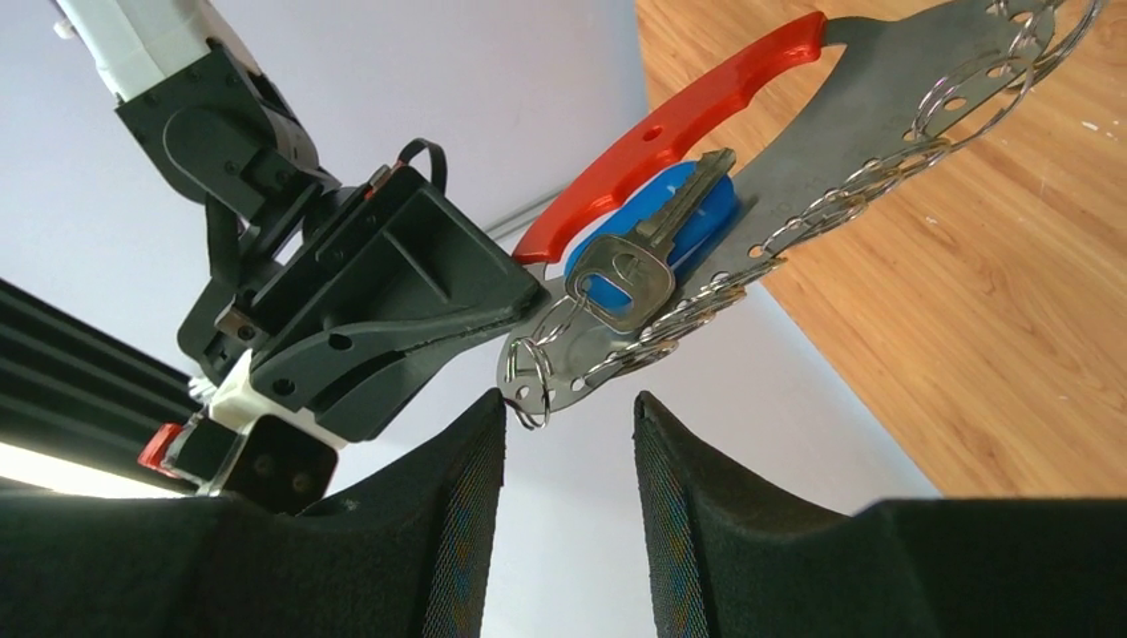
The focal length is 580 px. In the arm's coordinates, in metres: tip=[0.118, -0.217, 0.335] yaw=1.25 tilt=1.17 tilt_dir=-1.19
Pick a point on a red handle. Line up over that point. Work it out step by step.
Red handle: at (714, 99)
Spot straight below the gripper: (603, 378)
Error right in the picture ≈ -0.056 m, ignoring height (the point only appears right of the landing spot because of the viewpoint)
Error up in the picture ≈ -0.015 m, ignoring height (the point only appears above the landing spot because of the viewpoint)
Picture right, in the arm's axes = (cos(yaw), sin(yaw)) = (cos(1.25), sin(1.25)) = (0.315, 0.949)
Picture up, in the arm's axes = (-sin(yaw), cos(yaw)) = (-0.949, 0.315)
Move = error right × picture right + error up × picture up = -0.056 × (0.315, 0.949) + (-0.015) × (-0.949, 0.315) = (-0.003, -0.058) m
New position = tip + move = (0.118, -0.217) + (-0.003, -0.058) = (0.115, -0.275) m
Distance to move = √((-0.003)² + (-0.058)²) = 0.058 m
Already lined up (within 0.02 m)? 0.058 ≥ 0.02, so no
